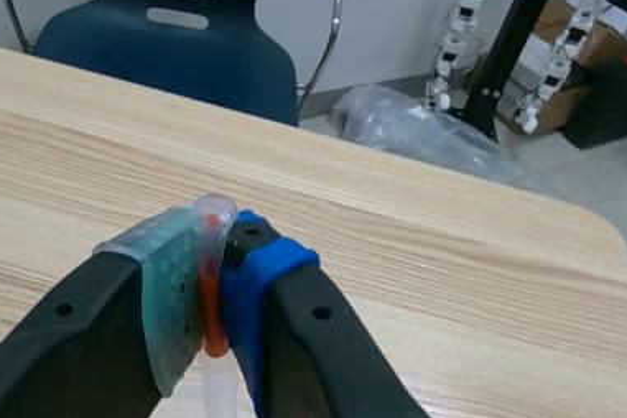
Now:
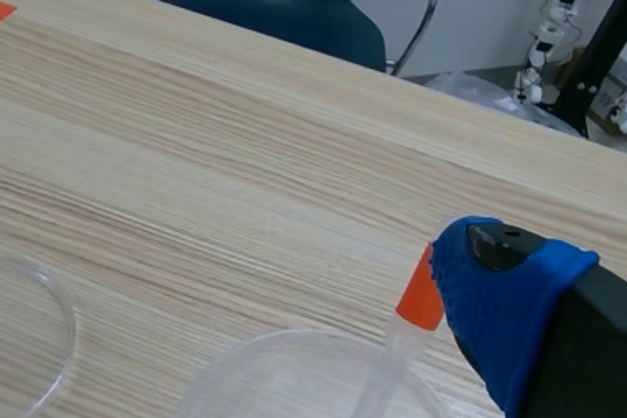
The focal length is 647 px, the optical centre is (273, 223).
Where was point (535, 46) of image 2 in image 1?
[441, 57]
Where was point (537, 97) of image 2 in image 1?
[446, 105]
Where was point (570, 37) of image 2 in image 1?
[472, 46]
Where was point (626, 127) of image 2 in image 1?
[528, 128]
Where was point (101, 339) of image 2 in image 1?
hidden
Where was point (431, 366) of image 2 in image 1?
hidden
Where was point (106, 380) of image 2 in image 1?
out of view
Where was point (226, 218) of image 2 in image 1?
hidden
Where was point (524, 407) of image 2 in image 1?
on the gripper
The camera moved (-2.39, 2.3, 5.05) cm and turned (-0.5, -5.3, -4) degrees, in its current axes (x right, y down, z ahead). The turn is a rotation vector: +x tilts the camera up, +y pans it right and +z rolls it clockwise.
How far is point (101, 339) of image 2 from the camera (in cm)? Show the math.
Match in image 1: hidden, so can't triangulate
Depth ≈ 27.2 cm
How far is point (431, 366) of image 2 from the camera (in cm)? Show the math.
Match in image 1: hidden, so can't triangulate
Depth ≈ 29.1 cm
